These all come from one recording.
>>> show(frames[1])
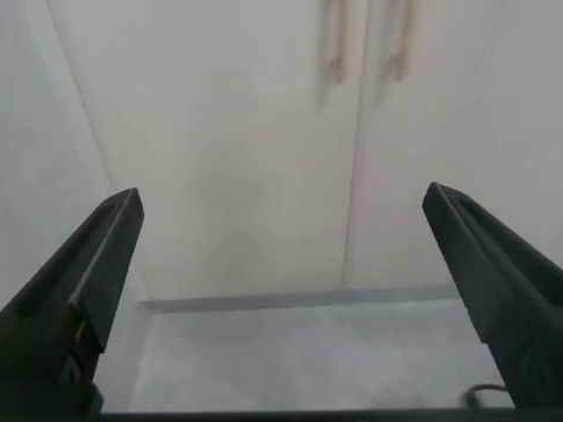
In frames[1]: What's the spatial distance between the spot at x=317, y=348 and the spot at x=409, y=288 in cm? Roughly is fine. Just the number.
25
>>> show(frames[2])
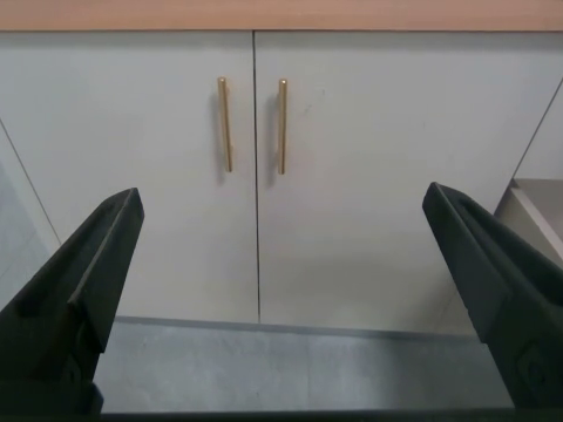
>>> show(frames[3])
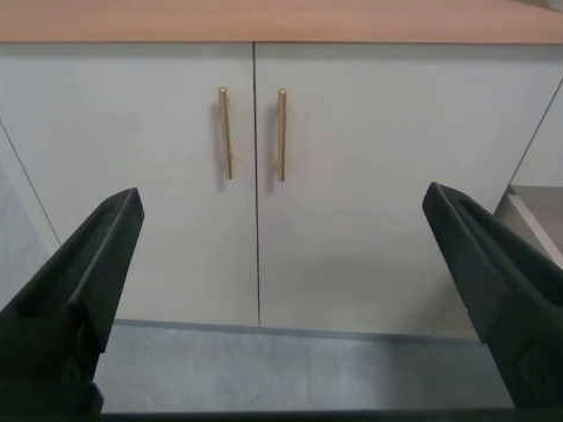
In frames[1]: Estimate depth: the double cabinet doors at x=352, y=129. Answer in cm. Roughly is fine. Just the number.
58
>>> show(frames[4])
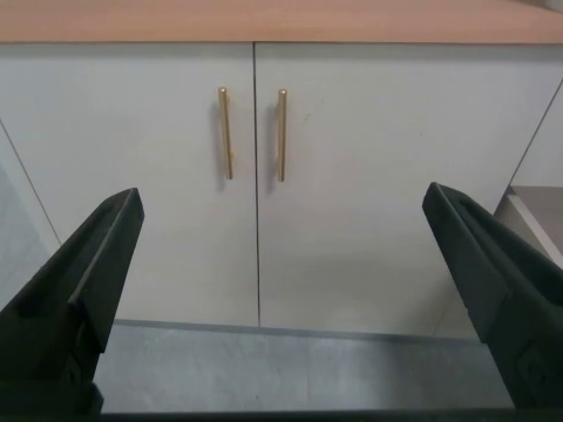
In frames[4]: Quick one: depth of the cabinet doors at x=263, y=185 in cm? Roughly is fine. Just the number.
62
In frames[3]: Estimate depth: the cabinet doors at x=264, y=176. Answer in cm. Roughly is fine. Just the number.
61
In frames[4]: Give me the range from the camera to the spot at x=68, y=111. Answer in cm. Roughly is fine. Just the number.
54
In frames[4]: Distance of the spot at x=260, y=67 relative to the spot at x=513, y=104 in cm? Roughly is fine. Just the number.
34
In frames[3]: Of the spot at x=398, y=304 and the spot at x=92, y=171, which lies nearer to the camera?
spot at x=92, y=171
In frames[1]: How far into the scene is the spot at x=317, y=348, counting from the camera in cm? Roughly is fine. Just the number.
81
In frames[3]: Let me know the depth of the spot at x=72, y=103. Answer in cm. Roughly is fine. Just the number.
53
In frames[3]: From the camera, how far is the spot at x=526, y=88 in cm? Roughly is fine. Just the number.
51
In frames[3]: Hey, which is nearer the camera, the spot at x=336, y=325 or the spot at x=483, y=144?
spot at x=483, y=144
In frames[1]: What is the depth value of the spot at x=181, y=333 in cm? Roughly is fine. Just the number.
82
